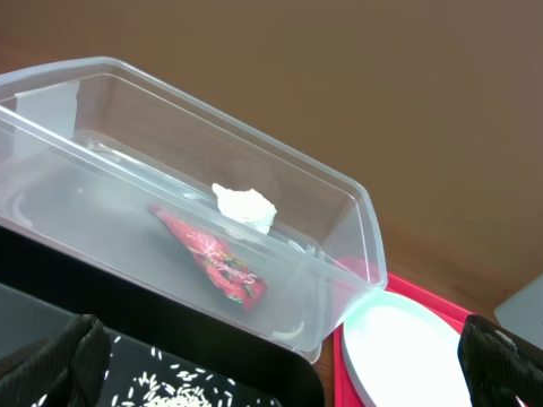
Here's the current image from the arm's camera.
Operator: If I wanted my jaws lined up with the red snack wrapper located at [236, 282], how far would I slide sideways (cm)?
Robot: Left by 3.7 cm.
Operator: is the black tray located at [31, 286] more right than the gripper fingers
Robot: Nope.
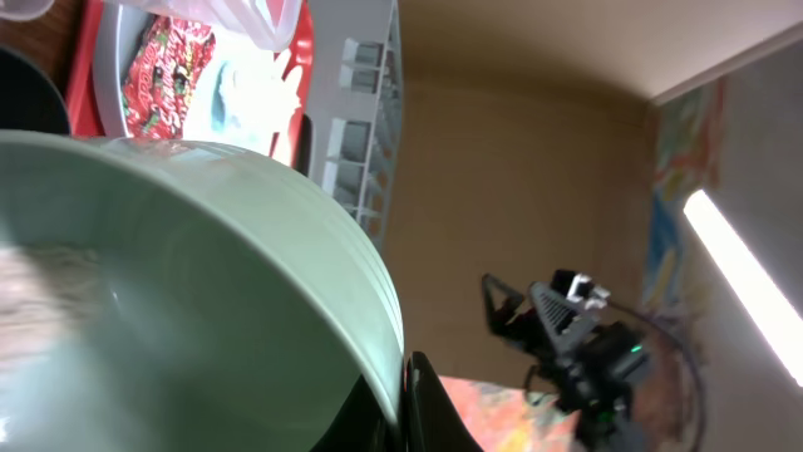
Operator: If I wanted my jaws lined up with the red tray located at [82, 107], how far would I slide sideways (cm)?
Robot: Left by 14.3 cm.
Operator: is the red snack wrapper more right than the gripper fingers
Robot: Nope.
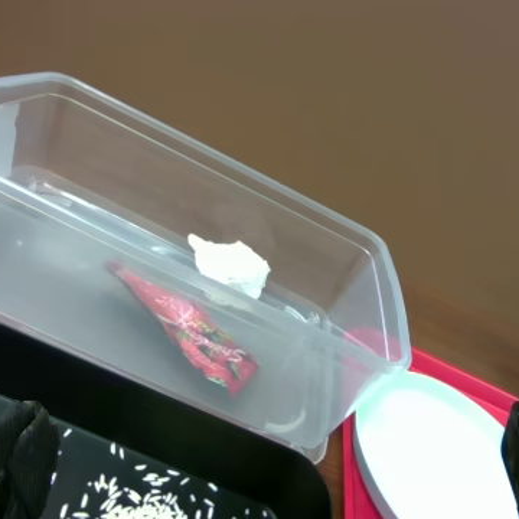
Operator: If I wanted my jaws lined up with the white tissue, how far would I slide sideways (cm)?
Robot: Left by 4.1 cm.
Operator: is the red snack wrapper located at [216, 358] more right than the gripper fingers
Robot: Nope.
